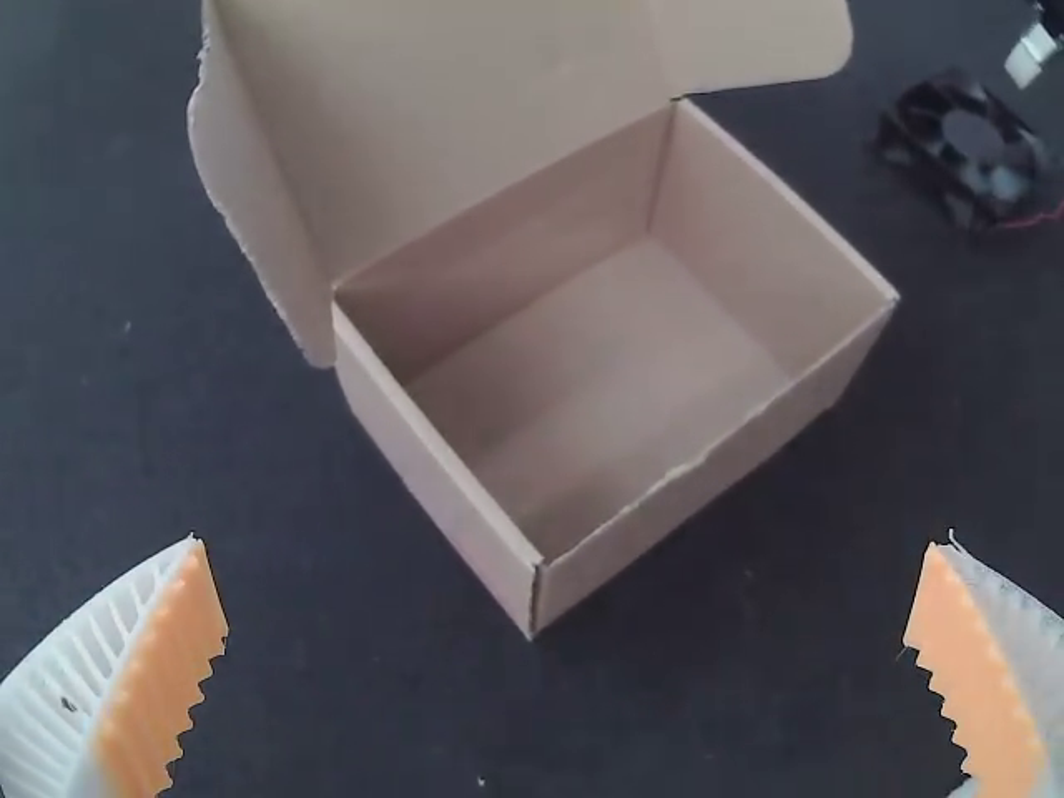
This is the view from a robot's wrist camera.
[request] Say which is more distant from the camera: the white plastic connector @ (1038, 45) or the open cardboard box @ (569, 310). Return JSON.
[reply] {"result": "white plastic connector"}
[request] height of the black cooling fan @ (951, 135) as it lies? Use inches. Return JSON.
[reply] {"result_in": 1.2}
